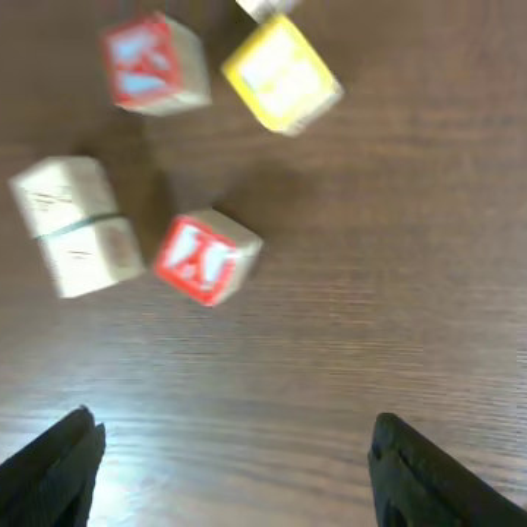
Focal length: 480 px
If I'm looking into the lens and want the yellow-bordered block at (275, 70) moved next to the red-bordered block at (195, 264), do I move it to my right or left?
right
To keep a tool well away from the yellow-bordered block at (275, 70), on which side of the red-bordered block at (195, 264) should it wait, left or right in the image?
left
